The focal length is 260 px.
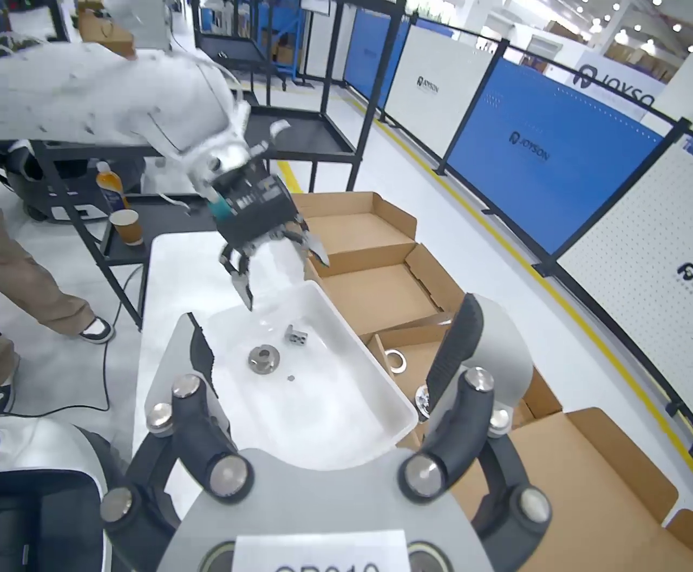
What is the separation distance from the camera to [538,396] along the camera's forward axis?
19.87 inches

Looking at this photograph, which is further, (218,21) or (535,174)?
(218,21)

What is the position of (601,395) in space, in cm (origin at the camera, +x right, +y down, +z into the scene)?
(131.8, 55.5, 122.3)

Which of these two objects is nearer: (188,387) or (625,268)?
(188,387)

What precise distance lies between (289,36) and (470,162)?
2551 mm

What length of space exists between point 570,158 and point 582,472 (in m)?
1.839

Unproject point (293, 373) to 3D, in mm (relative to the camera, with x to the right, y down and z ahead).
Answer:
(-80, 154, 449)

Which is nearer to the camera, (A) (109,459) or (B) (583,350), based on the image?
(A) (109,459)

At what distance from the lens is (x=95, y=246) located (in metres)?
0.711

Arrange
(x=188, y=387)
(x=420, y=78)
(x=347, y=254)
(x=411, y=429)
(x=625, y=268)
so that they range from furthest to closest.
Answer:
(x=420, y=78) → (x=625, y=268) → (x=347, y=254) → (x=411, y=429) → (x=188, y=387)

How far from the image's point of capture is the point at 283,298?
48.5 centimetres

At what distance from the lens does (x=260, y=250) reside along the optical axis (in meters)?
0.608

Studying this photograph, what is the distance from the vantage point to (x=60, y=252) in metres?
1.188

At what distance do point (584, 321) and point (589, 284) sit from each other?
22.8cm

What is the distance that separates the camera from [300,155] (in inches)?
26.94

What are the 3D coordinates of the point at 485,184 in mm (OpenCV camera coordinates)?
(1134, -775, 1987)

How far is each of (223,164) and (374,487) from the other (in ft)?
0.993

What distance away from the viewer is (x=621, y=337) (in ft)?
4.621

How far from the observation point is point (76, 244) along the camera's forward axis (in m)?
1.241

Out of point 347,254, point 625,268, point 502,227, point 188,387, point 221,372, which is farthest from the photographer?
point 502,227

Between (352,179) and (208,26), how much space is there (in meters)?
3.768

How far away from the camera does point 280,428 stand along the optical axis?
39.4 cm

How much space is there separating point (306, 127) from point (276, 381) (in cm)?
76.5
